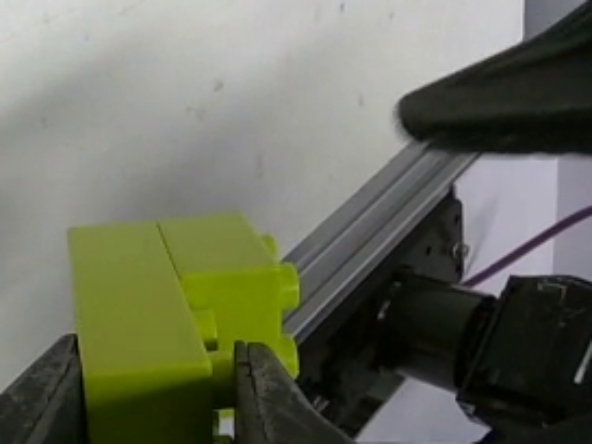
**How far does point x=363, y=144 lie from the point of view of this shot (mm)? Digits only.**
486

**How far does point x=491, y=191 lie from the point of view of this shot (mm)? Digits only.**
653

**How far does point x=571, y=358 lie from the point of view of this shot (mm)? Digits only.**
439

**How far does point x=20, y=35 lie from the point of view of this shot (mm)? Digits only.**
278

**How far does point x=554, y=206 lie from the point of view of this shot (mm)? Digits only.**
786

**How far does point x=523, y=393 lie from the point of view of this shot (mm)? Digits only.**
443

**What distance is point x=98, y=343 from the camera at (mm)? Digits only.**
130

**What's the spatial distance between point x=491, y=191 and point x=98, y=343 (mm)? Digits only.**
552

